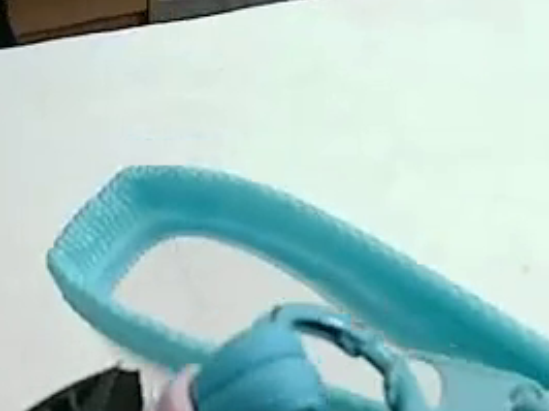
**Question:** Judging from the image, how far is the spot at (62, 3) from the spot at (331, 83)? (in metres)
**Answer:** roughly 0.945 metres

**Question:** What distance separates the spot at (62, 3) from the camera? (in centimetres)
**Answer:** About 129.9 centimetres from the camera.

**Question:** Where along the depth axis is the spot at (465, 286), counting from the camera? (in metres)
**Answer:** About 0.400 metres from the camera.

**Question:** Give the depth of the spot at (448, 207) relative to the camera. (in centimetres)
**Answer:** It's 41.8 centimetres away.

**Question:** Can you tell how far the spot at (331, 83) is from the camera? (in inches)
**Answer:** I'd estimate 17.3 inches.

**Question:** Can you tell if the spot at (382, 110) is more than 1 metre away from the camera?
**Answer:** no

